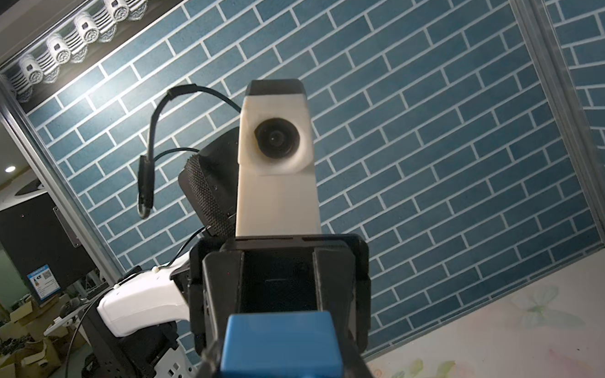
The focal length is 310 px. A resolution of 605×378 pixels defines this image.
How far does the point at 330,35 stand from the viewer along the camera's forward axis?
0.651 metres

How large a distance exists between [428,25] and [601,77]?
307 mm

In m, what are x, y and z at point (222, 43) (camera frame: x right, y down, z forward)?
(-0.175, -0.294, 0.644)

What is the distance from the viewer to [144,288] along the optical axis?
37.1 cm

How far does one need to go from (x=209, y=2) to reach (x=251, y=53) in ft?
0.436

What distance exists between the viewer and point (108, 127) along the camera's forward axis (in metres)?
0.674

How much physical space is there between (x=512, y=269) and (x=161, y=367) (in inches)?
29.86

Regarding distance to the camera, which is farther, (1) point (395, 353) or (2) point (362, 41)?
(1) point (395, 353)

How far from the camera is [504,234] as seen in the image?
750 millimetres

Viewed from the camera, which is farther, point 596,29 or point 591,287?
point 591,287

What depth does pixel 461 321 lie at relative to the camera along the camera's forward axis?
27.88 inches

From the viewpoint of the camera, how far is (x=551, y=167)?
2.368 feet

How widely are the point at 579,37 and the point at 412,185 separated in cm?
37.5

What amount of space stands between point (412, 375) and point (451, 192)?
365 millimetres

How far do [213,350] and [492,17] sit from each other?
791 millimetres

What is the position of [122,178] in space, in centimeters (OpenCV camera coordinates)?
(-43.2, -2.4, 70.1)

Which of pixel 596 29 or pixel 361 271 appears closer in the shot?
pixel 361 271

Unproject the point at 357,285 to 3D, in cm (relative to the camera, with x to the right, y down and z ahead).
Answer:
(2.8, 4.7, 17.0)

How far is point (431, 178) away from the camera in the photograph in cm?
72.1

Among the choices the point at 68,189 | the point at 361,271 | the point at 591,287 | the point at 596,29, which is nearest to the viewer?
the point at 361,271

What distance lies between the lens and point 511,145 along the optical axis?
71.0 centimetres

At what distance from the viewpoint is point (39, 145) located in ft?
2.226

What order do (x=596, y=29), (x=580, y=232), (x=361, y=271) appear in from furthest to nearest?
(x=580, y=232) → (x=596, y=29) → (x=361, y=271)
